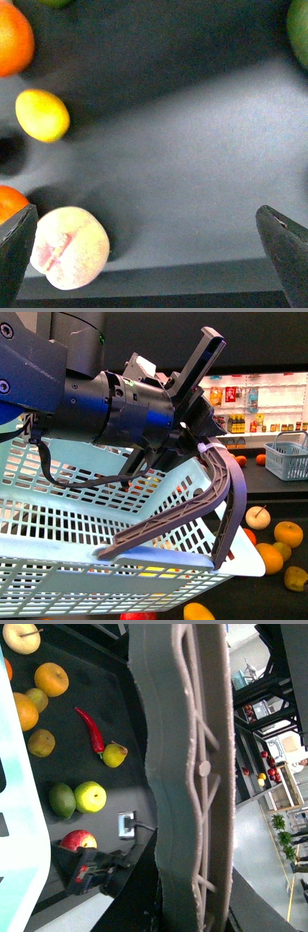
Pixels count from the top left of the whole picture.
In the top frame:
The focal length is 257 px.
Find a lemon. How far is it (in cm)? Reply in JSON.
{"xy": [42, 115], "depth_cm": 29.7}
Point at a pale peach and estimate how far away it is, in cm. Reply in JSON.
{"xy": [70, 246], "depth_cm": 24.4}
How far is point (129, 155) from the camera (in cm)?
29.7
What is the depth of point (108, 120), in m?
0.32
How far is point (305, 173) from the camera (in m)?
0.22
